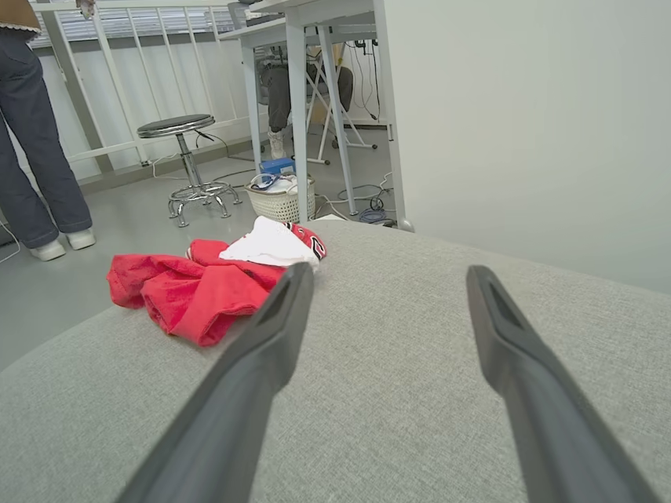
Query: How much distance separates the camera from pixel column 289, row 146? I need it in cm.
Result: 281.4 centimeters.
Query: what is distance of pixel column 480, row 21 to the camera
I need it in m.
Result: 0.554 meters.
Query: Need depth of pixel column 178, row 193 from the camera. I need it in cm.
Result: 197.9 centimeters.
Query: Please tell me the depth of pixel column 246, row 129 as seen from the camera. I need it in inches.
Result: 128.1 inches.
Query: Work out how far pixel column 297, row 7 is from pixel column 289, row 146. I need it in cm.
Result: 182.5 centimeters.
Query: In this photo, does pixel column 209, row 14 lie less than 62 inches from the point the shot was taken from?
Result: No.
